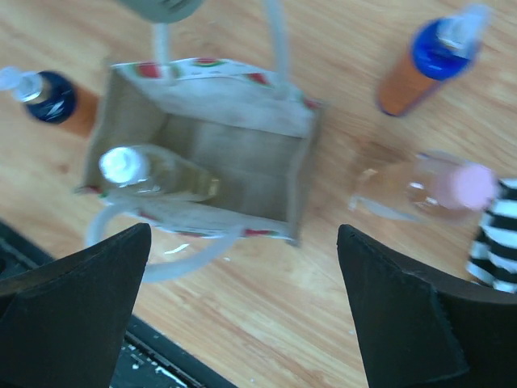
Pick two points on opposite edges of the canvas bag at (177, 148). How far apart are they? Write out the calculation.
Actual size ≈ 22.5 cm
Opposite edges: (85, 169), (321, 116)
Size in pixels = √((321 - 85)² + (169 - 116)²) = 242 px
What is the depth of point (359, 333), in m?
0.12
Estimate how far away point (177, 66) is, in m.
0.29
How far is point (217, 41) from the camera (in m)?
0.45
